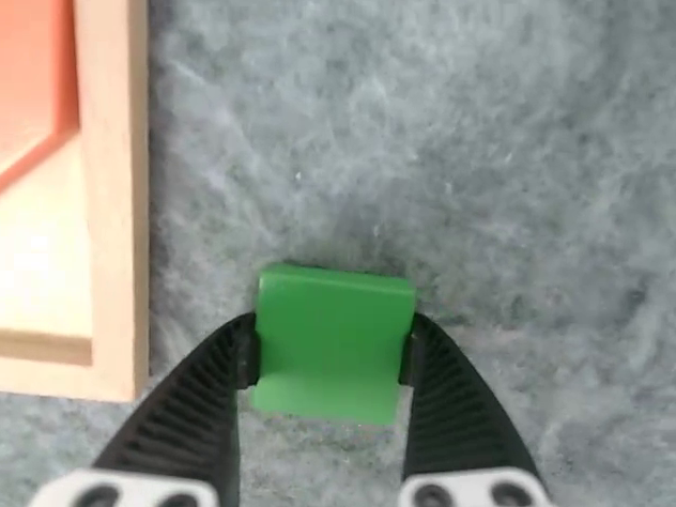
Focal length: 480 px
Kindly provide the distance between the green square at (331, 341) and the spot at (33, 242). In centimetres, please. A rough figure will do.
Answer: Around 7 cm
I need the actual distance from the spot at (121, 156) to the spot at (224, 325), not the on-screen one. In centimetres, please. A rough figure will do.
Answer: Around 4 cm
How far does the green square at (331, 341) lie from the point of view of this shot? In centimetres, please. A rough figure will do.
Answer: Around 11 cm
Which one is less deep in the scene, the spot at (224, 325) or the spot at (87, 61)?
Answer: The spot at (87, 61)
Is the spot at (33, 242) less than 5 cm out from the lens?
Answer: No
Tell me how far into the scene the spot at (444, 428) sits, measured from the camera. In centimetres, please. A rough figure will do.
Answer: Around 9 cm
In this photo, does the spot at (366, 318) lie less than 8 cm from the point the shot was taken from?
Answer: No
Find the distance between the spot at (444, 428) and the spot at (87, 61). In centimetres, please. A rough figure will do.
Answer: Around 9 cm
